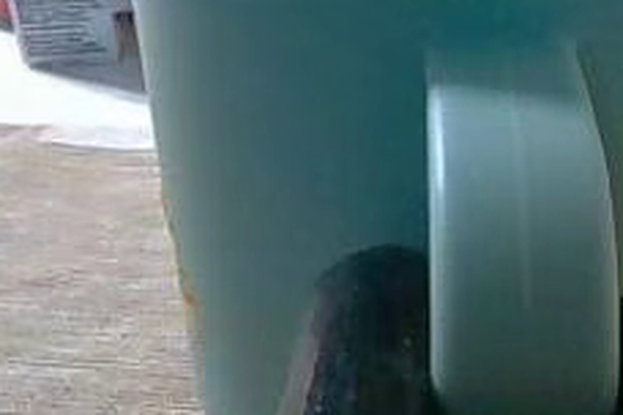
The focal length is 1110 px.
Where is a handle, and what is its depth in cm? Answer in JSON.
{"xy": [525, 293], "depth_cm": 7.0}
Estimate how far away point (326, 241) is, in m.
0.111
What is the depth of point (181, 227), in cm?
13.8
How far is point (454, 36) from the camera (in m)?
0.091
